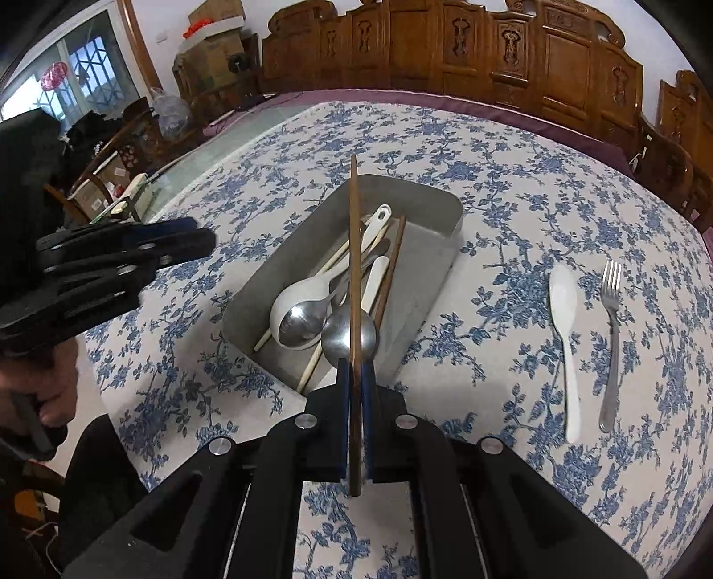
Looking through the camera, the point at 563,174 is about 31 centimetres away.
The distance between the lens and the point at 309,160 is 41 centimetres.
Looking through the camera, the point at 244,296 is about 20 centimetres away.
